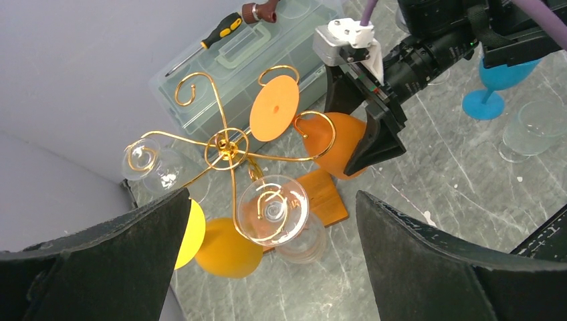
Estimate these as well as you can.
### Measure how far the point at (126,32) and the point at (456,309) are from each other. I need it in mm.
Roughly 691mm.

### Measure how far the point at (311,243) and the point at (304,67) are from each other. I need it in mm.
Roughly 382mm.

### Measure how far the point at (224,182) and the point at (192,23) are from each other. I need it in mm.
Roughly 370mm.

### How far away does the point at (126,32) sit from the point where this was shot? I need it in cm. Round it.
It's 58cm away.

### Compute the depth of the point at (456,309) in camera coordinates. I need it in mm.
Approximately 63mm.

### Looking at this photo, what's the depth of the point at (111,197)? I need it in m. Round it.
Looks like 0.74m.

